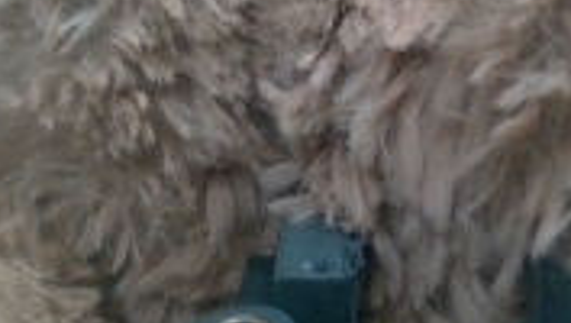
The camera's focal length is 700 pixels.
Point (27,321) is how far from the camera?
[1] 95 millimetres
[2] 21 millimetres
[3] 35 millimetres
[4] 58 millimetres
1
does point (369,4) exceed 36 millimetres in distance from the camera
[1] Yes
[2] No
1
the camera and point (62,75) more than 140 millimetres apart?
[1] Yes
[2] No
2
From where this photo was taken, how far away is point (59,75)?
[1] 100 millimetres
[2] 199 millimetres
1
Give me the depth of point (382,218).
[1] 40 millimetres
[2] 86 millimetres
2
